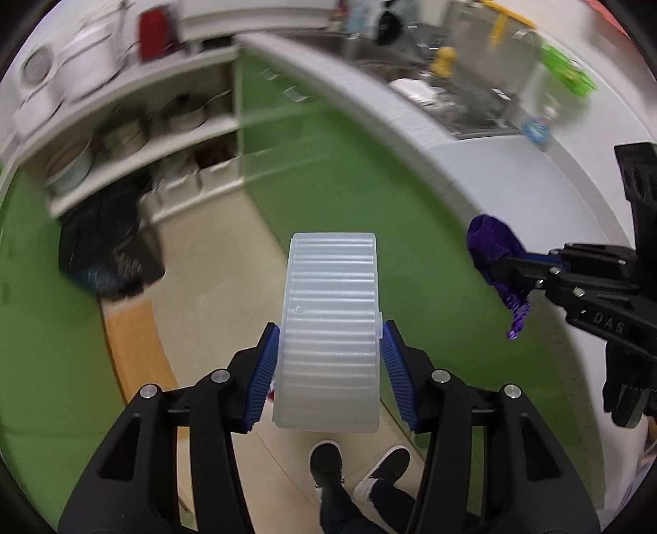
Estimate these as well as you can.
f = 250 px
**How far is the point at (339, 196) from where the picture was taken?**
20.0 inches

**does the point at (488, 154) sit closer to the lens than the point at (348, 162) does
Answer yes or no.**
Yes

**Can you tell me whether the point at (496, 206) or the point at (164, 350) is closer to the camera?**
The point at (496, 206)

